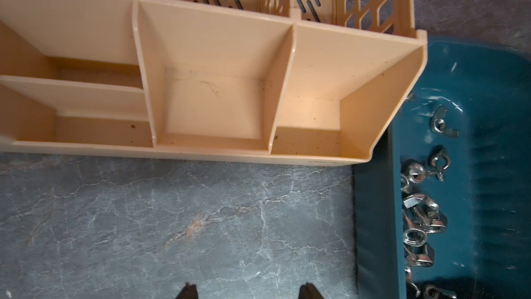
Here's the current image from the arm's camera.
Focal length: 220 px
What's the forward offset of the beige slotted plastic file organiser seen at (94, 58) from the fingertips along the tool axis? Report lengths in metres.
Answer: About 0.11 m.
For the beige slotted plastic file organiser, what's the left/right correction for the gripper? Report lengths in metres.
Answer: Left: 0.11 m.
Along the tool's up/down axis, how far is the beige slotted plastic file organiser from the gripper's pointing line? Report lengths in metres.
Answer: Up: 0.08 m.
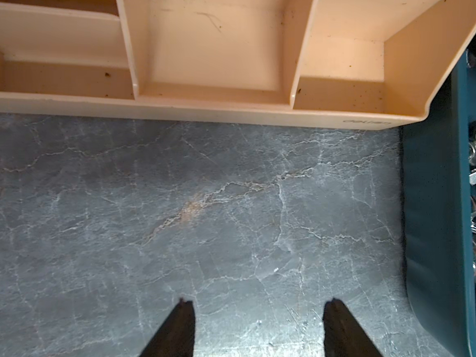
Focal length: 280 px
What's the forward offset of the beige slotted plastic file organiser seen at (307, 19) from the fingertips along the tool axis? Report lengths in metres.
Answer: About 0.08 m.
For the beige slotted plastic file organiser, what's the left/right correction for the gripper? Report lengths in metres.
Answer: Right: 0.02 m.
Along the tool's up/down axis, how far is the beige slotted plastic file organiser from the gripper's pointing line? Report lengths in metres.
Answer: Up: 0.08 m.
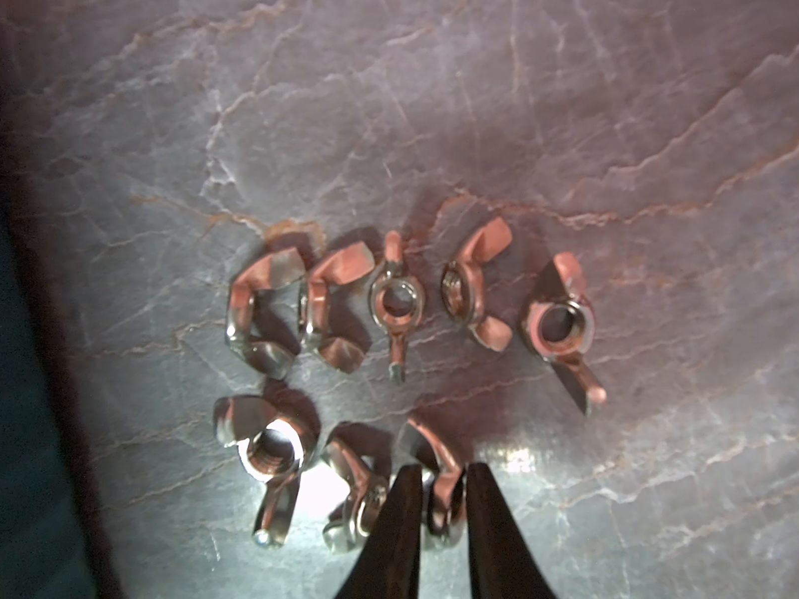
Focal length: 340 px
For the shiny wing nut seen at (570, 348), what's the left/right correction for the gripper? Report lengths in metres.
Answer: Right: 0.04 m.
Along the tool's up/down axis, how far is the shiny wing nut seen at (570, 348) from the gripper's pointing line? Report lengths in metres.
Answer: Up: 0.03 m.
